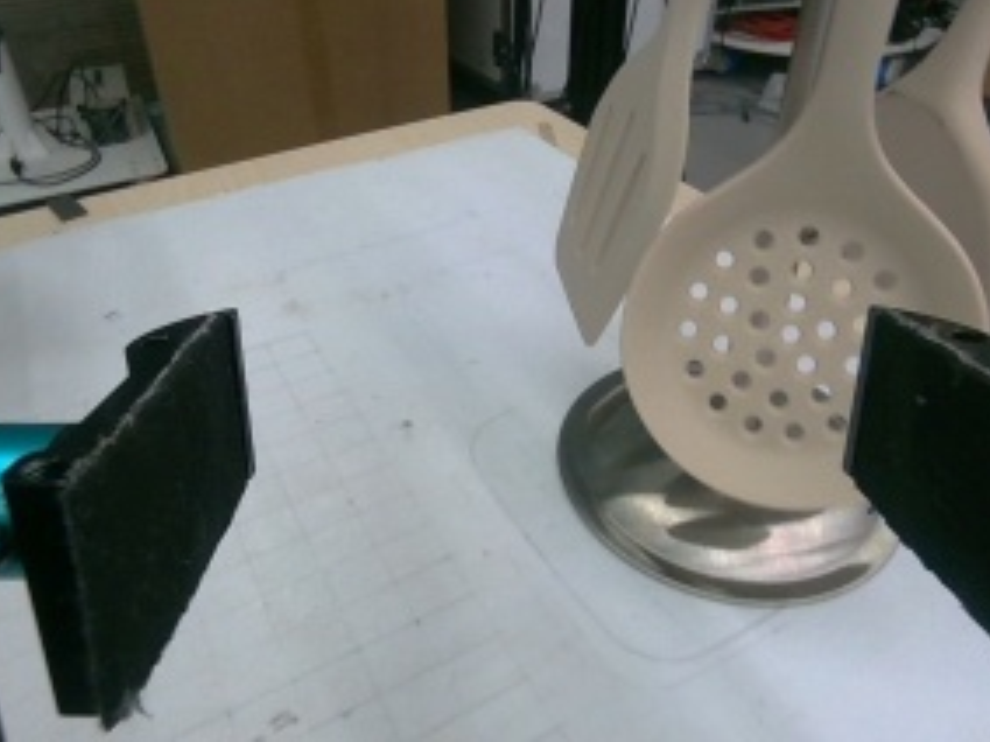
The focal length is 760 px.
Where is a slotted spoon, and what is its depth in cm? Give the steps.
Position in the image: (809, 243)
Endpoints: (758, 161), (981, 292)
Size in pixels = √((981 - 758)² + (292 - 161)²) = 259 px
Physical size ≈ 7.1 cm
Depth = focal length × physical size / size in pixels = 760 × 7.1 / 259 = 20.8 cm
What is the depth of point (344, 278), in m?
0.48
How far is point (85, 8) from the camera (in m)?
2.22
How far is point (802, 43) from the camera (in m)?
0.23
